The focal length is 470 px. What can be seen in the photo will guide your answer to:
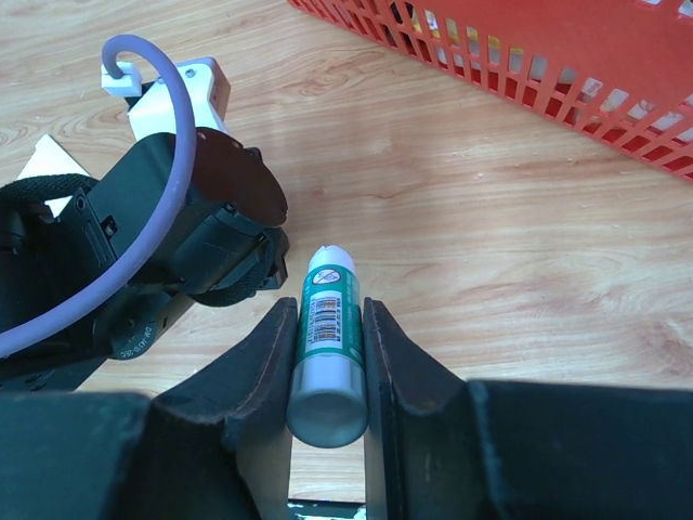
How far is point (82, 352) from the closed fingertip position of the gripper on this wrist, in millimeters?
98

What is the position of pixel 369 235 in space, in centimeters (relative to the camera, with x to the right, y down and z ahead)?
(1.9, -2.1, 39.7)

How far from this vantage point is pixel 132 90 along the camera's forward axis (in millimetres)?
270

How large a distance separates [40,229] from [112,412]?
0.201 meters

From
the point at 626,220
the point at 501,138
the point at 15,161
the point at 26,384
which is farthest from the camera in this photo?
the point at 15,161

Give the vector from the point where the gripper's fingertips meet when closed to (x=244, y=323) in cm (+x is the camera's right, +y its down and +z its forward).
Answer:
(-8.1, 4.0, 27.0)

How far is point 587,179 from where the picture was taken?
14.10 inches

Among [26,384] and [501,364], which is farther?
[501,364]

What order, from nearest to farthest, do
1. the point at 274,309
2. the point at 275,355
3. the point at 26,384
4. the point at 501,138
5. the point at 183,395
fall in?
the point at 183,395
the point at 275,355
the point at 274,309
the point at 26,384
the point at 501,138

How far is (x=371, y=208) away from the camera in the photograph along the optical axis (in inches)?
15.71

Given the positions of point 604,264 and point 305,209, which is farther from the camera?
point 305,209

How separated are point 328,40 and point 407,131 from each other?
119mm

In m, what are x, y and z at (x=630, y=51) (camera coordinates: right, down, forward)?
(0.131, -0.096, 0.217)

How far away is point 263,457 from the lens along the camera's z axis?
0.079 meters

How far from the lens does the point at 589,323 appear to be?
348 millimetres

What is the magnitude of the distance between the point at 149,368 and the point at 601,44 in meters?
0.431

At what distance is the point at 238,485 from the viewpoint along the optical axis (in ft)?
0.205

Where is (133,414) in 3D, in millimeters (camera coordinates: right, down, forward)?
(-17, 12, 36)

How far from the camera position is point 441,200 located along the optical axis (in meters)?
0.385

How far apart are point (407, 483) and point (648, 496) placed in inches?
1.42

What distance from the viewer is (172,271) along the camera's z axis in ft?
0.639

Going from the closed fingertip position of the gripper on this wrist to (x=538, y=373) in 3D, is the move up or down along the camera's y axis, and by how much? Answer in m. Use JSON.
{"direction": "down", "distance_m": 0.068}

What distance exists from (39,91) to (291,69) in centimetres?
31.2

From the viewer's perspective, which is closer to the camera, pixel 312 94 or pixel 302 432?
pixel 302 432

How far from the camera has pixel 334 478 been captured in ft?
1.260

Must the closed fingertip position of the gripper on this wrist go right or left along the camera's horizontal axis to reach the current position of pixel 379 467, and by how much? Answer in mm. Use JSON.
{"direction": "right", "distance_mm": 18}

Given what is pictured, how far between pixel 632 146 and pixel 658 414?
0.352 m
